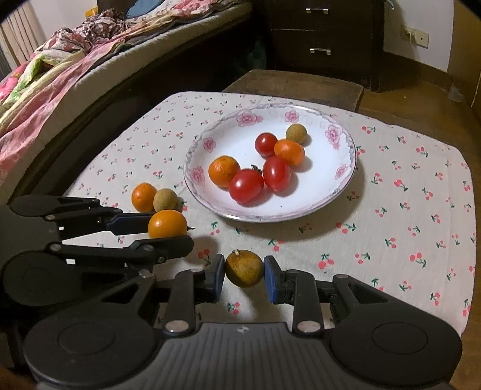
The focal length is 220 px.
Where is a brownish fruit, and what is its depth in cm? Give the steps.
Pixel: (244, 268)
Edge pixels: (244, 249), (244, 287)
Apparent span = 287 − 249 = 38 px
True span ≈ 2.5 cm
Depth = focal length × true span ÷ apparent span = 220 × 2.5 ÷ 38 = 14.5 cm
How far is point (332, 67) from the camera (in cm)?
79.6
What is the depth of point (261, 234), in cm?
20.9
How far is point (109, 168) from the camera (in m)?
0.33
